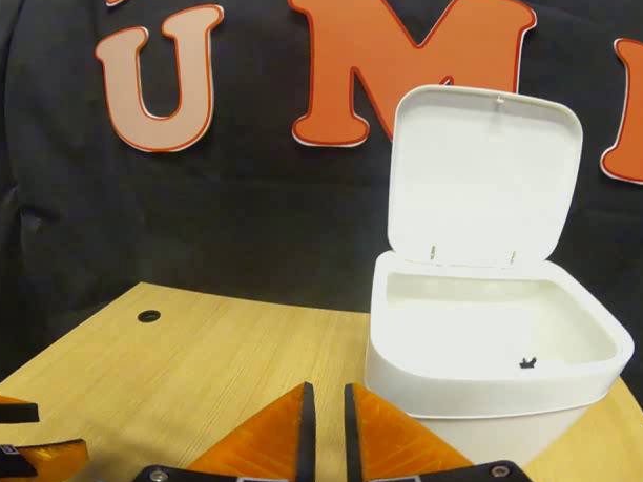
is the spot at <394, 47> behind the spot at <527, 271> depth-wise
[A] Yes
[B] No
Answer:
[A]
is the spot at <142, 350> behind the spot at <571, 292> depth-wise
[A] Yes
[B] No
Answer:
[A]
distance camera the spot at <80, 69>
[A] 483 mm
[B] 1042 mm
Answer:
[A]
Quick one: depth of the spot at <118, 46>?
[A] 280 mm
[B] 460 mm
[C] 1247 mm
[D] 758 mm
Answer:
[B]
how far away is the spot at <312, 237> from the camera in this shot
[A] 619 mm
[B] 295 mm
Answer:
[A]
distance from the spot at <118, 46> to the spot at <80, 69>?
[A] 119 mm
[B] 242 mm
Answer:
[A]
